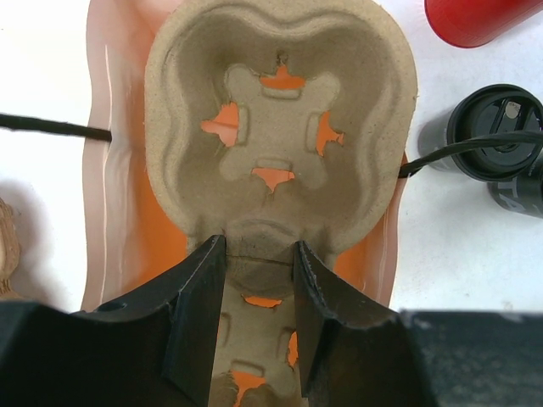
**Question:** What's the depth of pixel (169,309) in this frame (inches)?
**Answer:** 2.8

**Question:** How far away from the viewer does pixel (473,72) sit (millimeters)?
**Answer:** 394

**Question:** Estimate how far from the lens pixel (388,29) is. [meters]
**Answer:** 0.121

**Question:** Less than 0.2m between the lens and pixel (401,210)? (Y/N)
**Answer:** N.

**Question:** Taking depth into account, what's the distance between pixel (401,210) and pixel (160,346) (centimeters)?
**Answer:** 38.3

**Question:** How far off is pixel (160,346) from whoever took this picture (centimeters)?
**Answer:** 6.5

